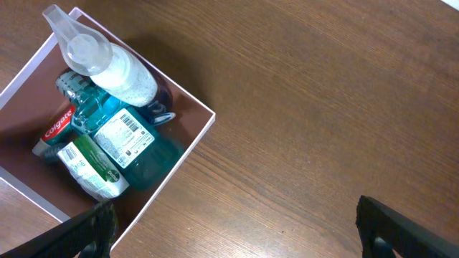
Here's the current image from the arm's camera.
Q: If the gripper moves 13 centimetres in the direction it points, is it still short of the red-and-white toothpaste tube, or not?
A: yes
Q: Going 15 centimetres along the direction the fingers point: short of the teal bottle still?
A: yes
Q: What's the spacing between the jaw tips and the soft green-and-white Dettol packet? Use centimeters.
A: 24.3 centimetres
